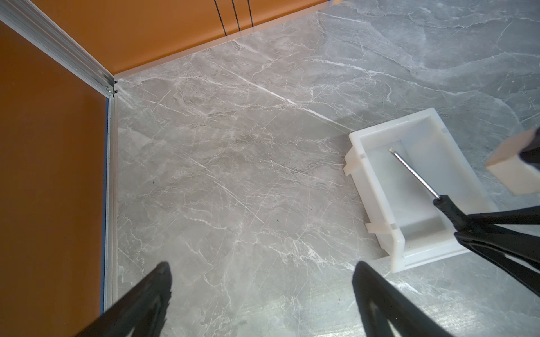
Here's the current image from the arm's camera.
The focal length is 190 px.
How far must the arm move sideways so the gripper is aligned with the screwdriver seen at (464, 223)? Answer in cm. right by 20.4 cm
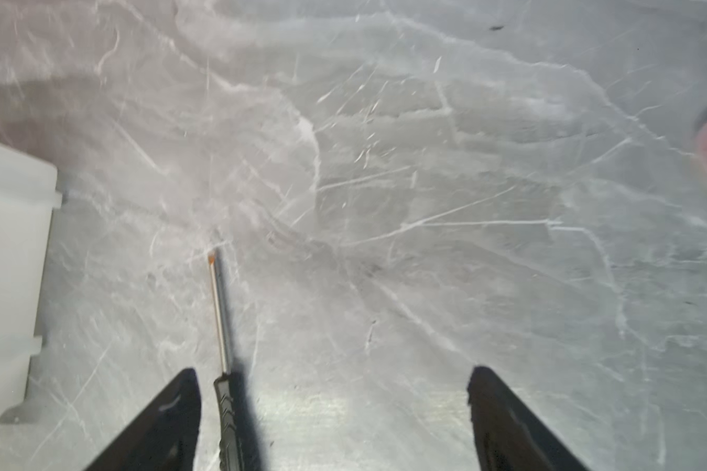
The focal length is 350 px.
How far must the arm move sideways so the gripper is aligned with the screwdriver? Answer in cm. left by 5.6 cm
